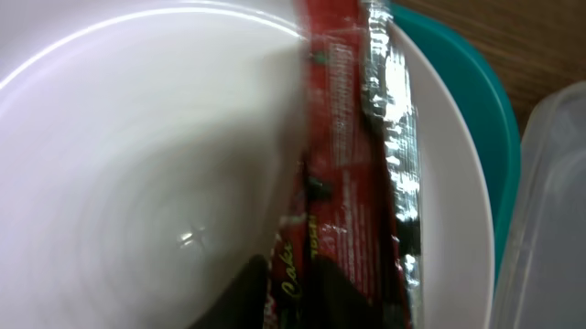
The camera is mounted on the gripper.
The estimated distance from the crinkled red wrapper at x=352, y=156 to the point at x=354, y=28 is 39 mm.
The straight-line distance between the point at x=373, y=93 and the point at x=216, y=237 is 66 mm.
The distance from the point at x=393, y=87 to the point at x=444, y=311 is 73 mm.
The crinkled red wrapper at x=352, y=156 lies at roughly 86 mm from the camera.
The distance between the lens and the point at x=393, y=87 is 89 mm.
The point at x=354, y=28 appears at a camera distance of 89 mm.
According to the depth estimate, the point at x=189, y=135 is 98 mm from the camera.
